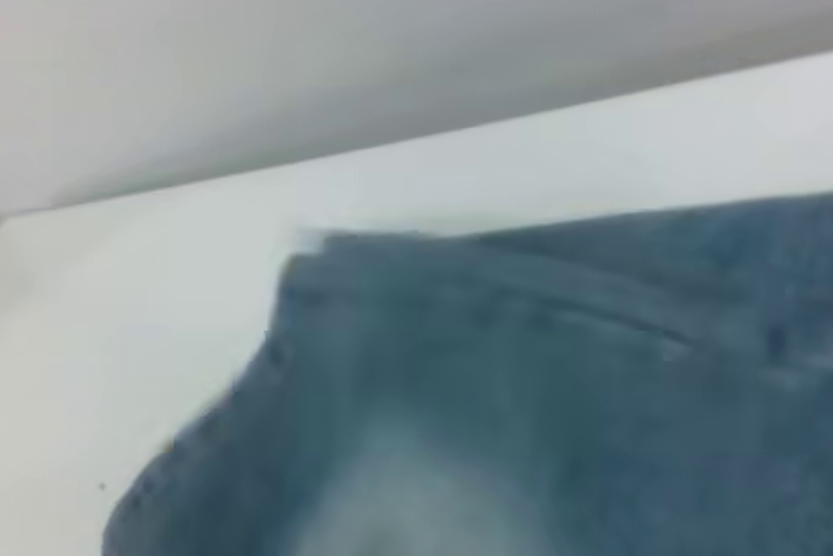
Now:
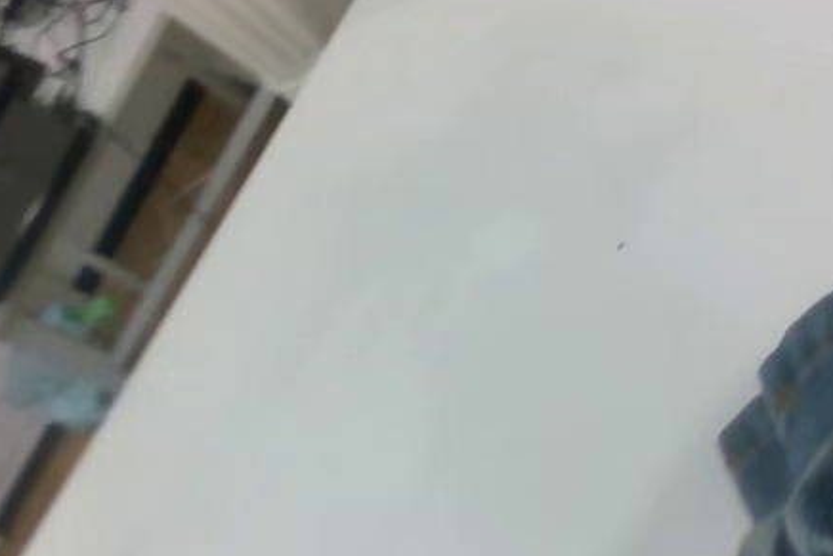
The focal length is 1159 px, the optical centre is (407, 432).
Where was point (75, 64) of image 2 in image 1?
out of view
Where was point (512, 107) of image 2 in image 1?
[40, 399]
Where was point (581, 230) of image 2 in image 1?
[80, 479]
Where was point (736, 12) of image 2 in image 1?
[168, 289]
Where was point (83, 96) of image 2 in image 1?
out of view
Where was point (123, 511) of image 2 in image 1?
out of view
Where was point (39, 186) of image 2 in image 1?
out of view
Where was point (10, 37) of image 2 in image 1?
out of view
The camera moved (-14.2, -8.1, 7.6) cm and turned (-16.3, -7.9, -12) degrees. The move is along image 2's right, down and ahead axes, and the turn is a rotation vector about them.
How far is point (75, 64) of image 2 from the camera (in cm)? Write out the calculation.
Match in image 1: out of view, so can't triangulate
Estimated depth ≈ 156.5 cm
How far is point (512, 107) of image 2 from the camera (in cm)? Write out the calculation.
Match in image 1: (40, 399)
Lens distortion: small
Without the rotation = (40, 399) rotated by (16.3, 7.9, 12) degrees = (244, 3)
Parallax in x = 244 - 512 = -268 px
Pixels from centre = 244 - 407 = -163 px
Depth = (focal length * move right - pixels from centre * move ahead) / parallax = (1159 * (-14.2) - (-163) * 7.6) / (-268) = (-16457.8 - (-1238.8)) / (-268) = -15219 / (-268) = 56.8 cm
